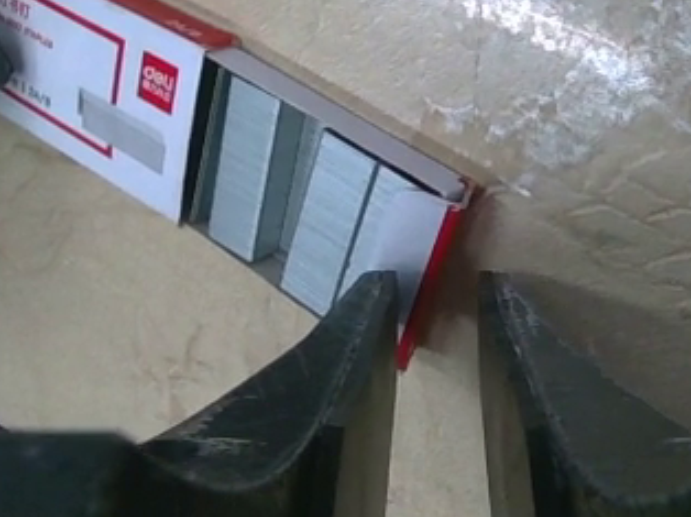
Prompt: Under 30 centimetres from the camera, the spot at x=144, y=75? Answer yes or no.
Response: Yes

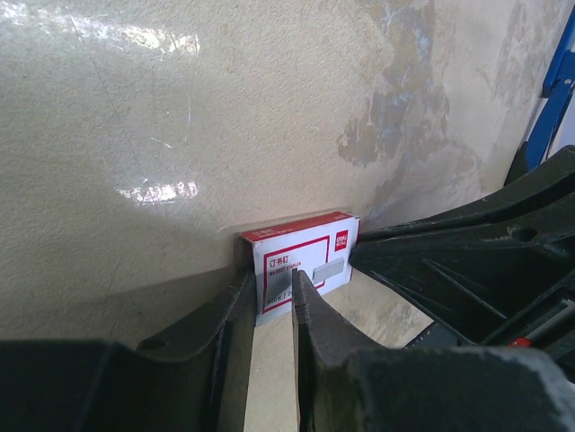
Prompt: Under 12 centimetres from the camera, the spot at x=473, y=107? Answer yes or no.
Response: No

